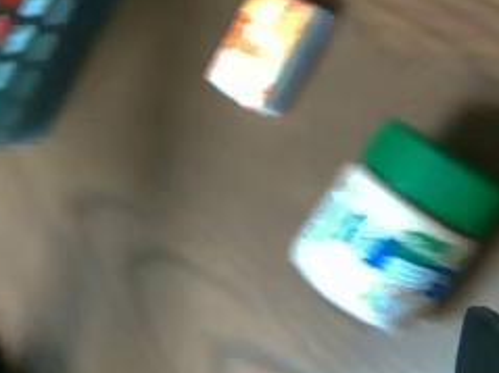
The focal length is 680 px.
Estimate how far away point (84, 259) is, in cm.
56.5
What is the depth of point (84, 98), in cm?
62.8
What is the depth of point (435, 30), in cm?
37.9
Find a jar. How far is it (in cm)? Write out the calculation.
Position in the image: (406, 215)
Opposite edges: (343, 310), (448, 157)
Apparent size = √((448 - 343)² + (310 - 157)²) = 186 px
Real size ≈ 8.3 cm
Distance = focal length × real size / apparent size = 680 × 8.3 / 186 = 30.3 cm
